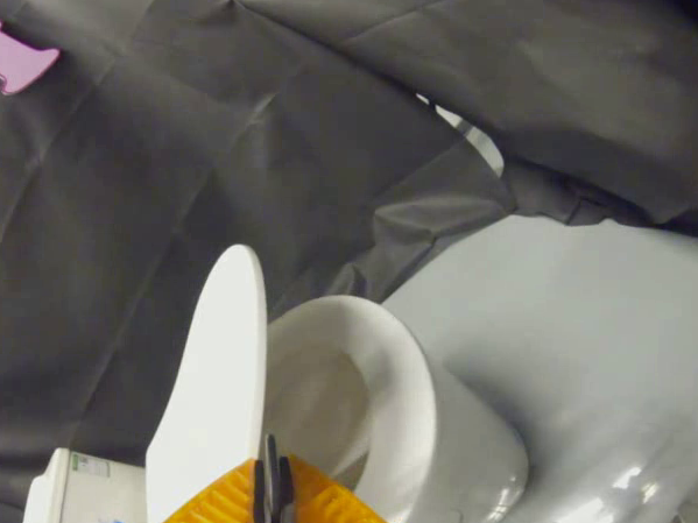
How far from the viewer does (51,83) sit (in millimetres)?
556

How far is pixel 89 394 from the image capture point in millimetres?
806

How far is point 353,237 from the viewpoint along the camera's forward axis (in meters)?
1.059

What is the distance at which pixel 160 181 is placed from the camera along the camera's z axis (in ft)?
2.563

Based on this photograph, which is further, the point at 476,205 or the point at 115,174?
the point at 476,205

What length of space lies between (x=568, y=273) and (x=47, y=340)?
1225mm

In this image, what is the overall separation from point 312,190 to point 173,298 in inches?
18.98

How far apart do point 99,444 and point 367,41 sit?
1426 millimetres

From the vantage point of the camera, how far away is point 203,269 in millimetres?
905

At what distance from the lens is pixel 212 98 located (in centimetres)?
76.2

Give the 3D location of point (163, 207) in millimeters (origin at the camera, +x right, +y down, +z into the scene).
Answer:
(-427, -158, 805)

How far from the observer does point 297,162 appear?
0.902 m

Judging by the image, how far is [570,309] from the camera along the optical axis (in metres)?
0.607

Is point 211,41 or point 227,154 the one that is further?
point 227,154

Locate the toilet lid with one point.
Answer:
(217, 377)

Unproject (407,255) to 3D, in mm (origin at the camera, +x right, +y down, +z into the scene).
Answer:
(168, -22, 1073)

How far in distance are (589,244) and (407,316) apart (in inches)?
20.75

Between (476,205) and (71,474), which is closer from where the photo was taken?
(71,474)
